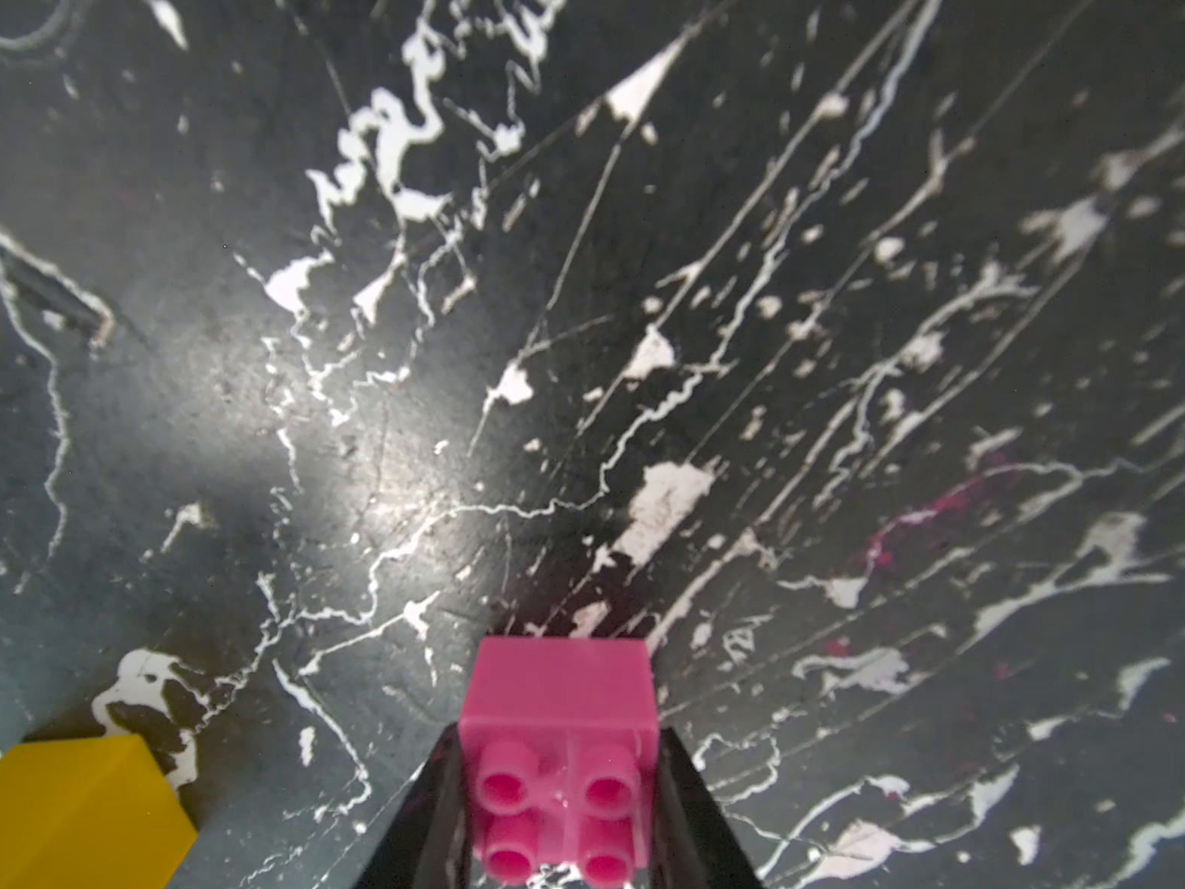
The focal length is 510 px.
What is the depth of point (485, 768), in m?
0.079
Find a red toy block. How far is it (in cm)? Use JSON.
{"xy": [558, 718], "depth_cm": 8.2}
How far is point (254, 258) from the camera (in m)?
0.077
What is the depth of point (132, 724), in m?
0.112
